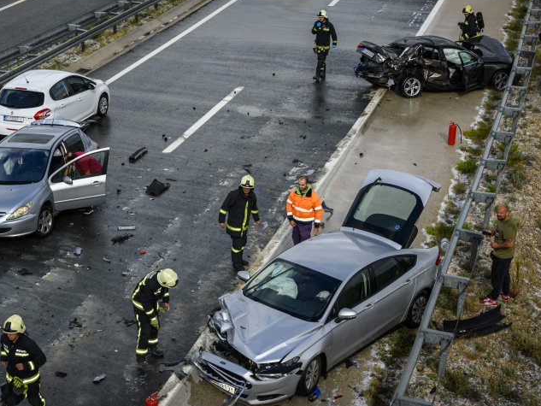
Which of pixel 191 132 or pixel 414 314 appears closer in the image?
pixel 414 314

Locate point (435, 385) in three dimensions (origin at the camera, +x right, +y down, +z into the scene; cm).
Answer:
(197, 219, 1009)

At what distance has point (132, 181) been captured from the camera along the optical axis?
16787 mm

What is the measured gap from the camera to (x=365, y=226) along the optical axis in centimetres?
1340

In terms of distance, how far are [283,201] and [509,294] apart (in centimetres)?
467

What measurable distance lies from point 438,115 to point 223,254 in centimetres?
863

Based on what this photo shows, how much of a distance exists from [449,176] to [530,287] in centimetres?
373

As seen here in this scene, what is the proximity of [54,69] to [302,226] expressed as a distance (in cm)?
1093

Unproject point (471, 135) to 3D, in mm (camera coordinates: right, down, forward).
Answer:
(4603, -1553, 19438)

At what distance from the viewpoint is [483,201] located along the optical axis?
13.6 meters

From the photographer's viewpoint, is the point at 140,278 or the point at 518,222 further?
the point at 518,222

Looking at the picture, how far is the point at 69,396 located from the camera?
413 inches

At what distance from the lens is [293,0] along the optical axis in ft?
99.2

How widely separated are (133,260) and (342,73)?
449 inches

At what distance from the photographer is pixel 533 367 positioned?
39.7ft

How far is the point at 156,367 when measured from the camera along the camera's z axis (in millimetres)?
11210

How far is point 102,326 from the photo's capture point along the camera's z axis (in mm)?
12002

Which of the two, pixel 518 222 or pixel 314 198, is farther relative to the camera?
pixel 518 222

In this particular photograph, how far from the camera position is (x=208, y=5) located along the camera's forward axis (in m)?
29.8

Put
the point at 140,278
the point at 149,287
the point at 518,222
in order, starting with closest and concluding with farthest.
the point at 149,287, the point at 140,278, the point at 518,222

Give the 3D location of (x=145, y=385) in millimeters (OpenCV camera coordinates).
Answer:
(-1636, 2389, 10821)

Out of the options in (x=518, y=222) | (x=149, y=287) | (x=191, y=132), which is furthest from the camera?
(x=191, y=132)

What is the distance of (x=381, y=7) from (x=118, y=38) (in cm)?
959
